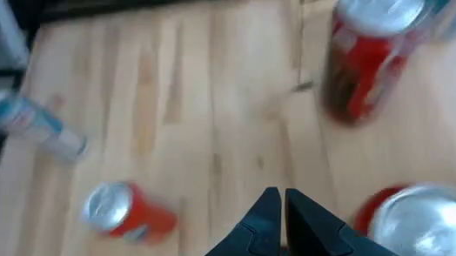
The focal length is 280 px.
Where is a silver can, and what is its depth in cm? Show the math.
Pixel: (22, 117)
Edge pixels: (29, 139), (43, 108)
Apparent size = √((43 - 29)² + (139 - 108)²) = 34 px
True size ≈ 4.6 cm
Distance = focal length · true size / apparent size = 280 · 4.6 / 34 = 37.9 cm
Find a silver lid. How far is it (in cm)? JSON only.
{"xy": [107, 207], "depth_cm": 29.9}
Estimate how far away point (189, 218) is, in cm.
41.2
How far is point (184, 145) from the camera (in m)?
0.457
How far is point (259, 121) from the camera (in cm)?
46.0
